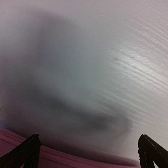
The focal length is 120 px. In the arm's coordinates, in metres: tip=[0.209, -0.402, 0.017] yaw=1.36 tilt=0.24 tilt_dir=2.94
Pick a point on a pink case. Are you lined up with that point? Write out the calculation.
Pink case: pixel (6, 143)
Going straight down, the gripper lands at: (90, 130)
Offset right in the picture: about -0.099 m
Offset up in the picture: about -0.020 m
Picture right, in the arm's axes = (cos(yaw), sin(yaw)) = (cos(1.36), sin(1.36)) = (0.209, 0.978)
Picture up, in the arm's axes = (-sin(yaw), cos(yaw)) = (-0.978, 0.209)
Move = offset right * picture right + offset up * picture up = -0.099 * (0.209, 0.978) + (-0.020) * (-0.978, 0.209) = (-0.001, -0.101) m
Target = tip + move = (0.209, -0.402) + (-0.001, -0.101) = (0.208, -0.503) m
Length of the move = sqrt((-0.001)^2 + (-0.101)^2) = 0.101 m
Lined up (within 0.02 m)? 0.101 >= 0.02, so no
